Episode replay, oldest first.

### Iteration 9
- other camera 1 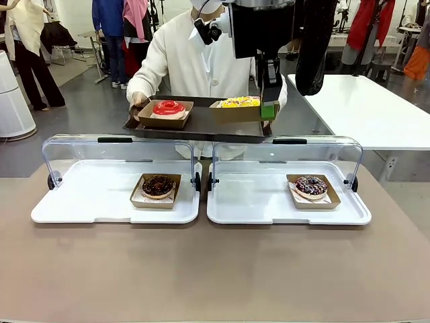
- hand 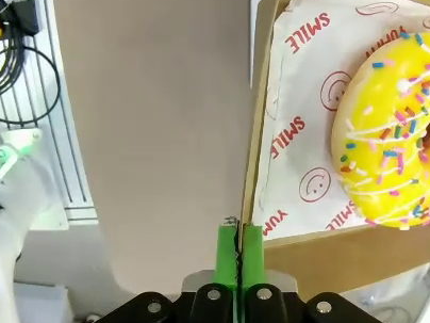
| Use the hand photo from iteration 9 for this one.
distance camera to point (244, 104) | 51.1 centimeters |

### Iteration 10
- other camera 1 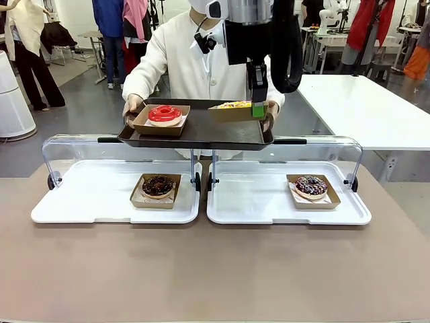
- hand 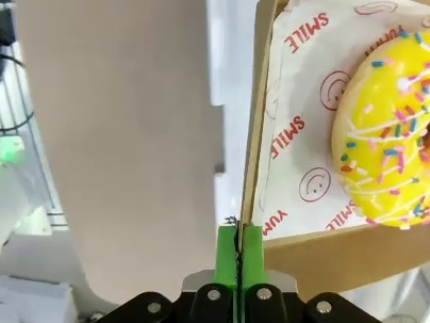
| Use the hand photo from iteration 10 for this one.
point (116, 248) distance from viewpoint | 60.7 centimeters |
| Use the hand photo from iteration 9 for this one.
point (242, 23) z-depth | 45.5 centimeters |
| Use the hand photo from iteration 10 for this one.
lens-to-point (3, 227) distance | 61.6 centimeters |
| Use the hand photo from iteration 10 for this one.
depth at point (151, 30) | 43.0 centimeters |
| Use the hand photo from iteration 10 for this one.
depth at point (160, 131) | 49.9 centimeters |
